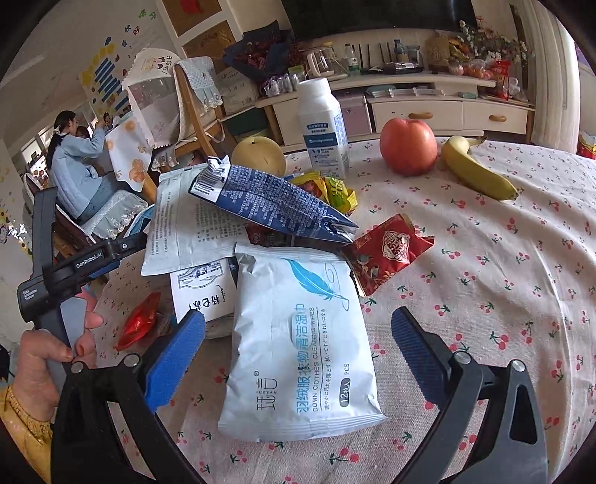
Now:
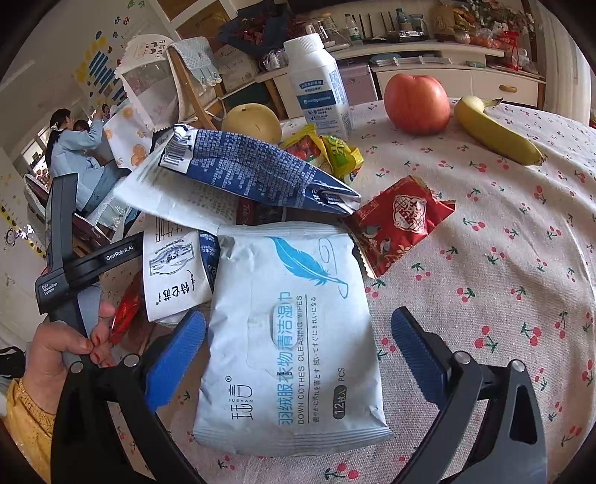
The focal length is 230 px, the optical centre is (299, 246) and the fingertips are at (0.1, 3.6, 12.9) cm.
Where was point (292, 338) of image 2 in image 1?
[307, 340]
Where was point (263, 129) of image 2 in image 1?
[270, 162]
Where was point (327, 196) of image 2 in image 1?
[335, 227]
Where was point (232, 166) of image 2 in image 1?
[258, 200]
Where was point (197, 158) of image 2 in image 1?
[226, 190]
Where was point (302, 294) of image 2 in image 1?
[314, 306]
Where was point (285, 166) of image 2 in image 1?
[305, 202]
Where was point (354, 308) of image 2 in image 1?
[354, 318]
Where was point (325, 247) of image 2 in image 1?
[330, 270]
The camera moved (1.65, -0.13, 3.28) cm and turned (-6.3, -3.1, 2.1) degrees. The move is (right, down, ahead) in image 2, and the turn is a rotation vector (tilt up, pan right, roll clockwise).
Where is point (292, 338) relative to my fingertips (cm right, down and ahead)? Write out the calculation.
Match in image 1: (307, 340)
Lens distortion: small
Without the rotation = (307, 340) rotated by (6.3, 3.1, -2.1) degrees = (322, 311)
Shift in x = 322 - 292 = 30 px
Pixels from centre = 322 - 299 = 23 px
Depth = (focal length · move right - pixels from centre · move ahead) / shift = (230 · 1.65 - 23 · 3.28) / 30 = (379.5 - 75.44) / 30 = 304.06 / 30 = 10.1 cm
Right of the camera ≈ -0.3 cm
Down from the camera ≈ 4.3 cm
Offset = (right, down, depth) - fingertips = (-0.3, 4.3, 10.1) - (0.1, 3.6, 12.9) = (-0.4, 0.7, -2.8) cm
Between the fingers? maybe
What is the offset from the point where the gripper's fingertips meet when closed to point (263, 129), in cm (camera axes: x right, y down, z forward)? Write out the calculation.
Match in image 1: (270, 162)
Lens distortion: too large to triangulate
Depth by eye ≈ 25.6 cm
Right of the camera ≈ -4.4 cm
Down from the camera ≈ -14.6 cm
Offset = (right, down, depth) - fingertips = (-4.4, -14.6, 25.6) - (0.1, 3.6, 12.9) = (-4.5, -18.2, 12.7) cm
Between the fingers? no
